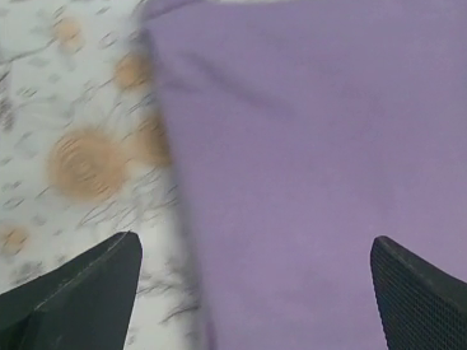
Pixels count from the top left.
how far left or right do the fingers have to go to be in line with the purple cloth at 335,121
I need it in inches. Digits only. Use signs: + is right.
+1.9
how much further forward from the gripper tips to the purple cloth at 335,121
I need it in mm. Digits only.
142
